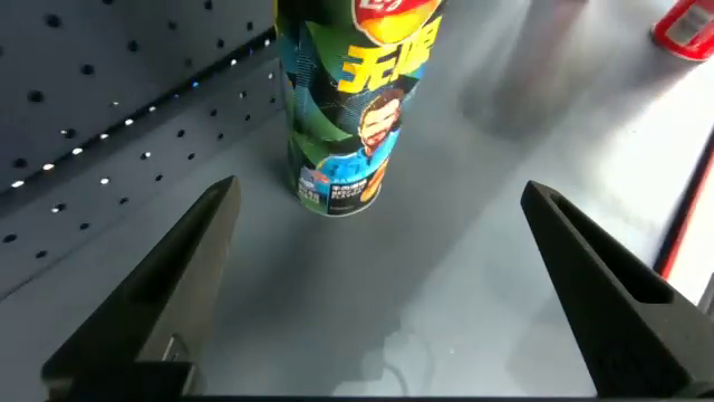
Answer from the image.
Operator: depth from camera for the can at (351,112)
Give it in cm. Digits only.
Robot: 15.7
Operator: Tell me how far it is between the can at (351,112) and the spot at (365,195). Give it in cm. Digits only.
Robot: 8.4
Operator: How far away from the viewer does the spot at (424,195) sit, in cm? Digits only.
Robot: 26.8
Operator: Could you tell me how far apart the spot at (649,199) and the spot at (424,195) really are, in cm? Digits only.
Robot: 19.1
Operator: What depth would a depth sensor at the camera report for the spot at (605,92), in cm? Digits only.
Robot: 34.9
